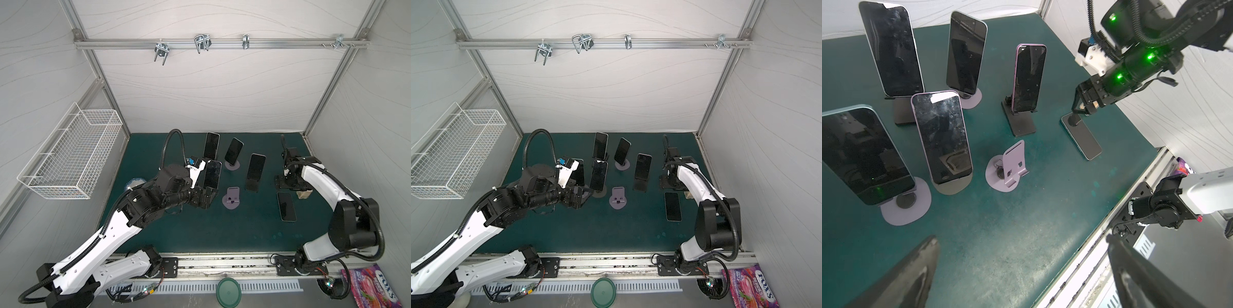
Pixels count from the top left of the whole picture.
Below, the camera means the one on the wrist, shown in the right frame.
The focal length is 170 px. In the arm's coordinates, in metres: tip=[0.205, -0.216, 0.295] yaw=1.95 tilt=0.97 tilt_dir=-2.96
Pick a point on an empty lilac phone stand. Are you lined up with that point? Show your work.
Empty lilac phone stand: at (1009, 168)
Where the gripper would land if lowered straight down: (979, 245)
Error right in the image: about 0.040 m
Error up in the image: about 0.126 m
Image right, in the arm's axes = (cos(yaw), sin(yaw)) = (cos(1.95), sin(1.95)) = (-0.370, 0.929)
Image up, in the arm's axes = (-sin(yaw), cos(yaw)) = (-0.929, -0.370)
Move = error right * image right + error up * image up = 0.040 * (-0.370, 0.929) + 0.126 * (-0.929, -0.370) = (-0.132, -0.009) m
New position = tip + move = (0.205, -0.216) + (-0.132, -0.009) = (0.073, -0.225) m
Length of the move = sqrt((-0.132)^2 + (-0.009)^2) = 0.132 m
Lined up (within 0.02 m)? 0.132 >= 0.02, so no
